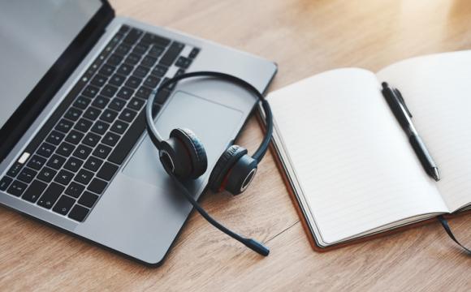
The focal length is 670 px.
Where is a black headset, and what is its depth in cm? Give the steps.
Location: (194, 156)
Endpoints: (171, 78), (262, 255)
Span in pixels = sqrt((262 - 171)**2 + (255 - 78)**2) = 199 px
True span ~ 21.9 cm
Depth = focal length * true span / span in pixels = 670 * 21.9 / 199 = 73.7 cm
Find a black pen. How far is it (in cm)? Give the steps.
Location: (409, 129)
Endpoints: (384, 82), (438, 180)
Span in pixels = sqrt((438 - 384)**2 + (180 - 82)**2) = 112 px
True span ~ 13.3 cm
Depth = focal length * true span / span in pixels = 670 * 13.3 / 112 = 79.6 cm
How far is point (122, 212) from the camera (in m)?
0.758
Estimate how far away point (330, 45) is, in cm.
90.4
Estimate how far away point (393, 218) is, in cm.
73.6
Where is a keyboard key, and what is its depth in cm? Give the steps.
Location: (128, 139)
Endpoints: (114, 162), (144, 113)
Span in pixels = sqrt((144 - 114)**2 + (162 - 113)**2) = 57 px
True span ~ 7.0 cm
Depth = focal length * true span / span in pixels = 670 * 7.0 / 57 = 82.3 cm
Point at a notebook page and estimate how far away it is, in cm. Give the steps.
Location: (349, 155)
Endpoints: (302, 80), (393, 220)
Span in pixels = sqrt((393 - 302)**2 + (220 - 80)**2) = 167 px
True span ~ 19.5 cm
Depth = focal length * true span / span in pixels = 670 * 19.5 / 167 = 78.2 cm
